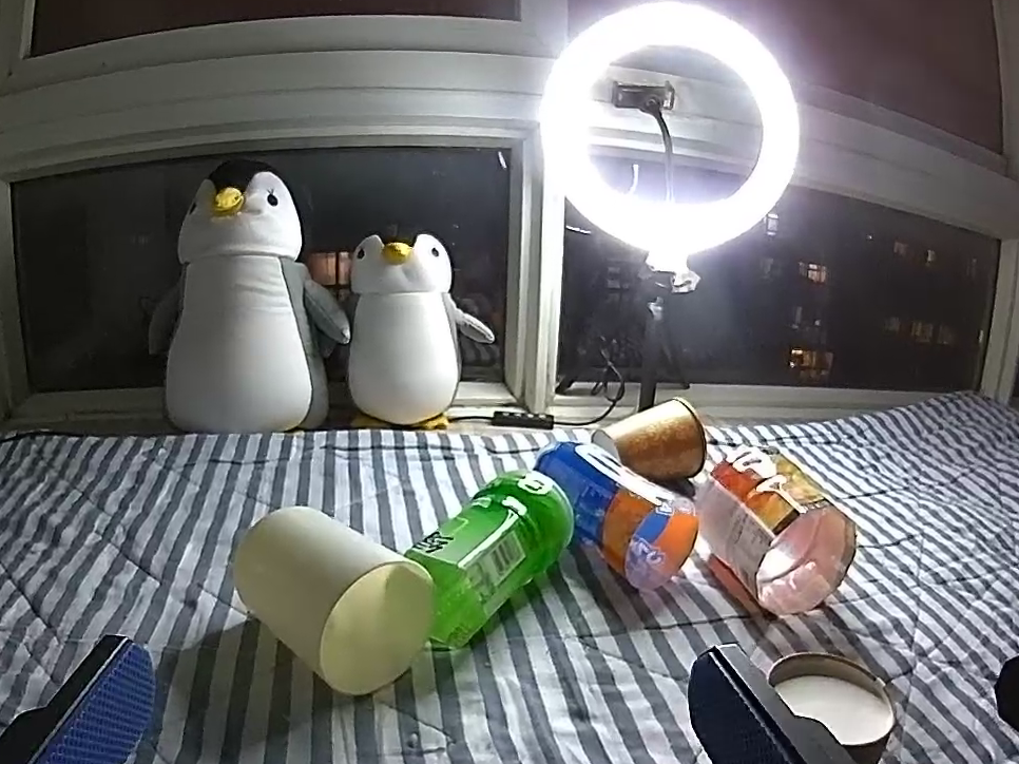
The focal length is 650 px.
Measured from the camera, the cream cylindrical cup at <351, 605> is 29 cm away.
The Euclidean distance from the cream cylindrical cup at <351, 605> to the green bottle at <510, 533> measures 11 cm.
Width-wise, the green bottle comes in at 5 cm.
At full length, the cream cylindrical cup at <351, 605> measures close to 11 cm.
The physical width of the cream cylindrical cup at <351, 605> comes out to 7 cm.
